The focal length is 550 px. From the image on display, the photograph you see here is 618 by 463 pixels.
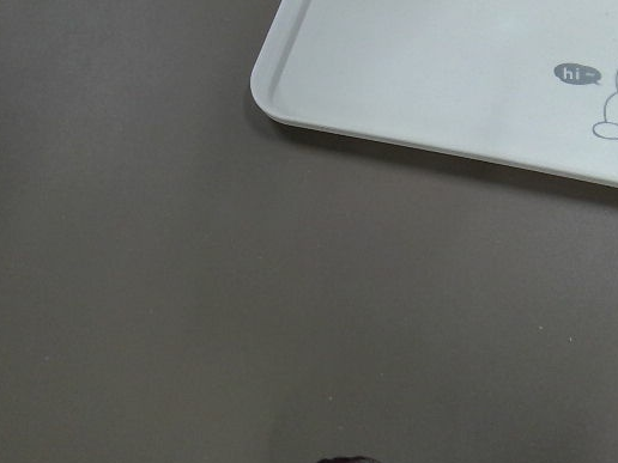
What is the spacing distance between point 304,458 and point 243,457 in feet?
0.10

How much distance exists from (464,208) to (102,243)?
222mm

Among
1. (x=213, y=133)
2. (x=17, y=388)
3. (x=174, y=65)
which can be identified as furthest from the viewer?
(x=174, y=65)

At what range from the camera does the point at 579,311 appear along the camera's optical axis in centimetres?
28.6

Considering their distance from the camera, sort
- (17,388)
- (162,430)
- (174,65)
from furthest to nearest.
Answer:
(174,65)
(17,388)
(162,430)

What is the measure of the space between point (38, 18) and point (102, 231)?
0.655ft

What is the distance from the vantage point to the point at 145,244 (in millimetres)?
346

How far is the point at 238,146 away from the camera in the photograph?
0.36 m

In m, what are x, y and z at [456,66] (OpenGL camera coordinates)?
(0.096, 0.107, -0.358)

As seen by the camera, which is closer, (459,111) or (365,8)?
(459,111)

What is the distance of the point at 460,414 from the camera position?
0.908 feet

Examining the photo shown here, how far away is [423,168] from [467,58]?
3.36 inches

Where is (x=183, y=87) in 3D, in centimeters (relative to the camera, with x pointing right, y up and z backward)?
(-8.6, 9.9, -38.9)

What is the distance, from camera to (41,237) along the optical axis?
1.181ft

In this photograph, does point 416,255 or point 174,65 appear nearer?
point 416,255

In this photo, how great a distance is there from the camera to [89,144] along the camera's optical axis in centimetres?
38.3

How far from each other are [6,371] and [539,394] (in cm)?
29.7

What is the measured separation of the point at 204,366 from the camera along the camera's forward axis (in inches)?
12.16

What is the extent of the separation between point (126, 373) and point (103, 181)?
0.13 m

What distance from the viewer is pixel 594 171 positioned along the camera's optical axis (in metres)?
0.31

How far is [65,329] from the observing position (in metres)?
0.33

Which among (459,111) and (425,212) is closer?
(425,212)

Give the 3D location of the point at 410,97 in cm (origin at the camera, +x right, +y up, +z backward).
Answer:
(6.5, 8.6, -35.4)
